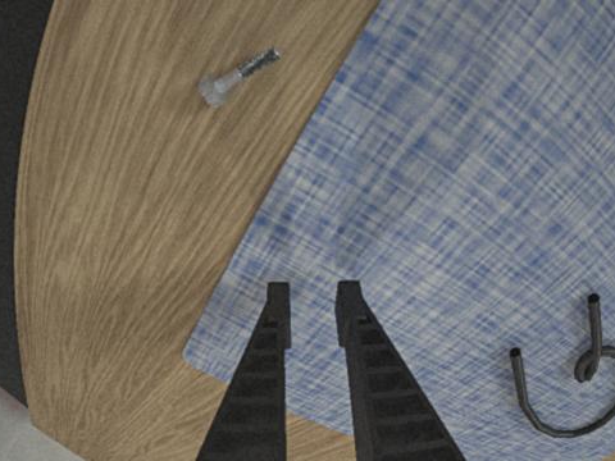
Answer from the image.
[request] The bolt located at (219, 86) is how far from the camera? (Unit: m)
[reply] 0.12 m.
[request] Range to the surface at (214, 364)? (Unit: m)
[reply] 0.22 m.
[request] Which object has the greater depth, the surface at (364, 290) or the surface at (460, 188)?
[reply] The surface at (364, 290).
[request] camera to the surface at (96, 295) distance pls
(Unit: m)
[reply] 0.21 m.
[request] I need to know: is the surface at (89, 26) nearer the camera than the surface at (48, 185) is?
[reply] Yes.
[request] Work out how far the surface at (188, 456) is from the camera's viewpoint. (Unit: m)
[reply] 0.36 m.
